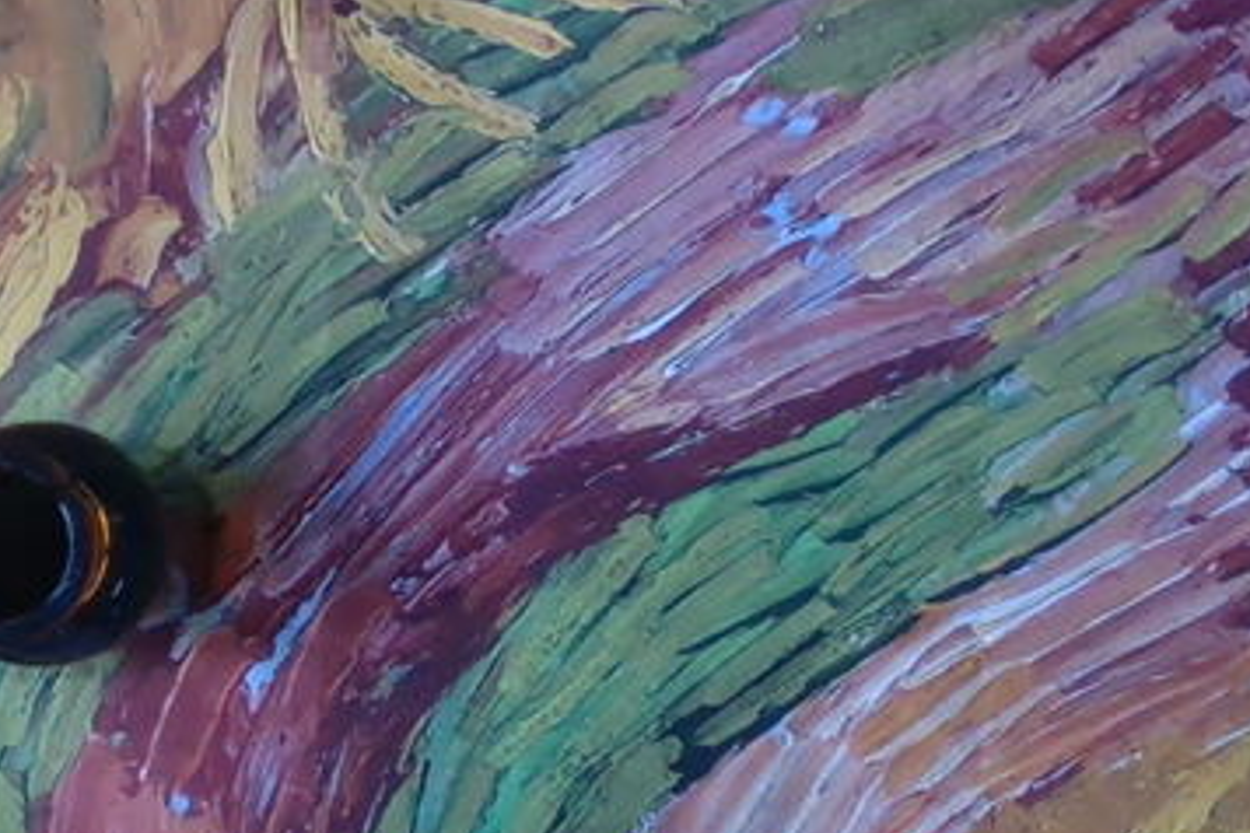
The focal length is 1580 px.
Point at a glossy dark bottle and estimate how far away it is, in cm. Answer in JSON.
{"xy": [29, 526], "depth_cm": 33.1}
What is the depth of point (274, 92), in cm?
42.5
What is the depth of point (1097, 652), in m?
0.430
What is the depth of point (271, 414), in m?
0.425
